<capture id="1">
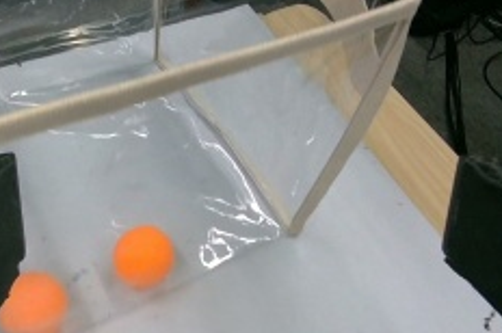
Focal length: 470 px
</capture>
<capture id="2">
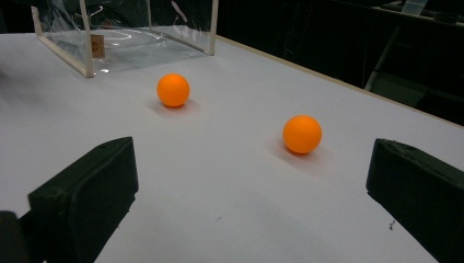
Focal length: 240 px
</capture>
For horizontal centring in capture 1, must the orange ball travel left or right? right
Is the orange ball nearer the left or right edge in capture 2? right
